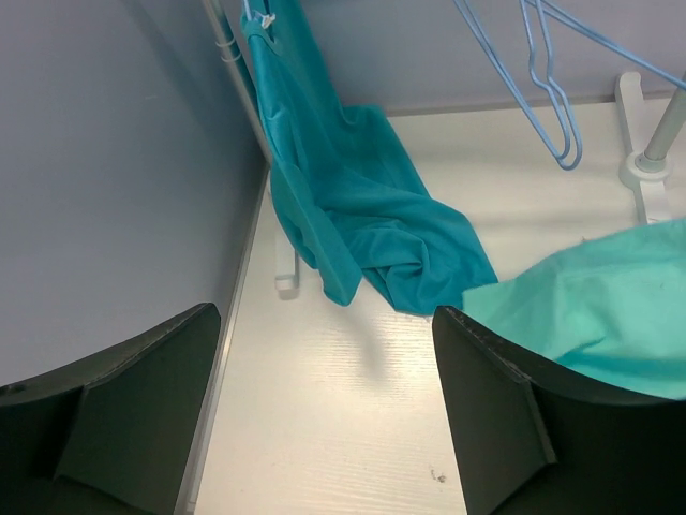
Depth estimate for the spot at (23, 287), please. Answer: 12.7 in
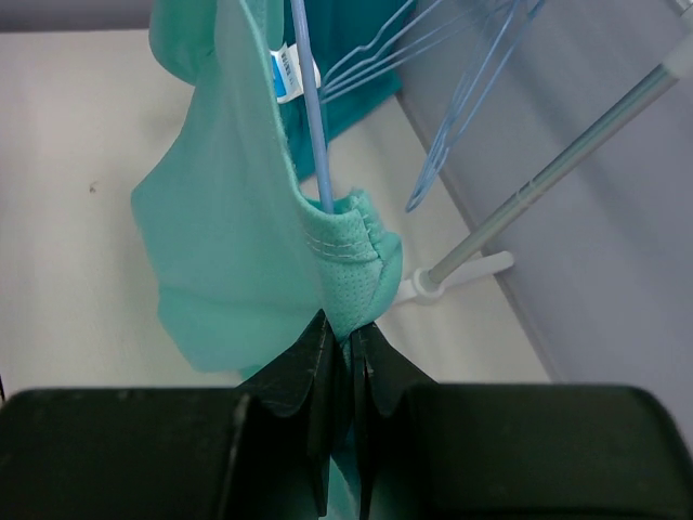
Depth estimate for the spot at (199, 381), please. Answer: 20.6 in
